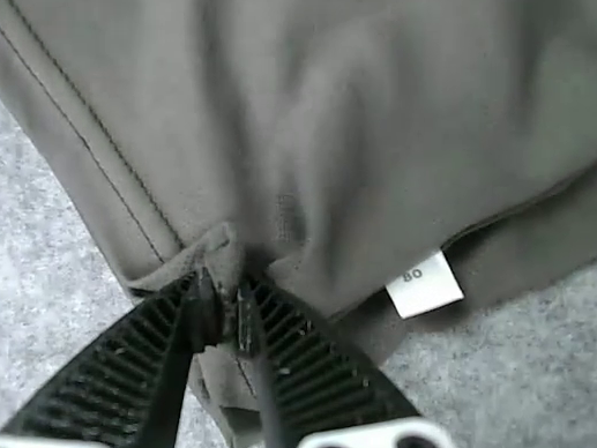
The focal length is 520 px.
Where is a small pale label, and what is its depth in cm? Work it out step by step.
Location: (427, 286)
Edge pixels: (393, 303), (452, 273)
Span in the image = sqrt((452 - 393)^2 + (303 - 273)^2) = 66 px
Actual span: about 1.6 cm
Distance from the camera = focal length * actual span / span in the image = 520 * 1.6 / 66 = 12.6 cm
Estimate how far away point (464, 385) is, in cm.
13.9
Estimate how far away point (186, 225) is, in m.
0.14
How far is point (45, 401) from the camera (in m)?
0.09
